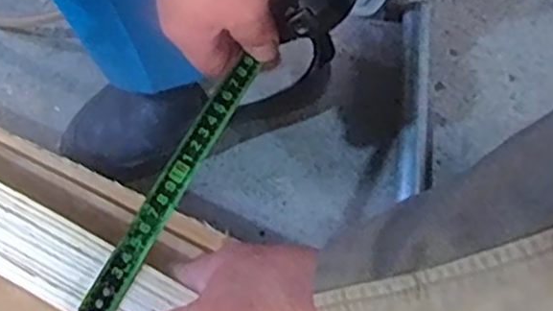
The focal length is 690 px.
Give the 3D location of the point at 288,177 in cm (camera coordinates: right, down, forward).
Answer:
(1.0, 2.0, 68.4)

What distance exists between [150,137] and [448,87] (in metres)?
0.30

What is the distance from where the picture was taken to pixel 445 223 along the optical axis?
0.31 m

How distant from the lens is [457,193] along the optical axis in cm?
31.8

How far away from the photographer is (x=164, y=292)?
1.270 feet

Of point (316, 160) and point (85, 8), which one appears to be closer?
point (85, 8)

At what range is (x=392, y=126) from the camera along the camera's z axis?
0.70 metres

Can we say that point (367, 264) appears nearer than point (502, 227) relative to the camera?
No

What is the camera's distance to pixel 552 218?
276mm

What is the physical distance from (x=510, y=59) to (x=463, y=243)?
0.48 m

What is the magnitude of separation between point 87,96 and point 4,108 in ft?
0.29

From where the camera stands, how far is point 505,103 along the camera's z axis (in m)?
0.71

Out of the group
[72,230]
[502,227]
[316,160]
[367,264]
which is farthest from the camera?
[316,160]

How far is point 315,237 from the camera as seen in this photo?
673 mm

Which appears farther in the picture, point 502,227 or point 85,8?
point 85,8

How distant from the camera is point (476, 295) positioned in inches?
11.42

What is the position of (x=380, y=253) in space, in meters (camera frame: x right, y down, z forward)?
(0.044, 0.043, 0.325)

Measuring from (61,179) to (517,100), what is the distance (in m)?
0.46

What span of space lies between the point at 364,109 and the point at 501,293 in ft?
1.41

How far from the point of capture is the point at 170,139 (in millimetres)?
616

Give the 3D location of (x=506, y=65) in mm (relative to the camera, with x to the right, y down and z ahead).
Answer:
(226, -92, 732)

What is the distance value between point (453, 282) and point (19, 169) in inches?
12.08

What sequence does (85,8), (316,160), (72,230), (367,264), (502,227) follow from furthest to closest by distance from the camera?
1. (316,160)
2. (85,8)
3. (72,230)
4. (367,264)
5. (502,227)
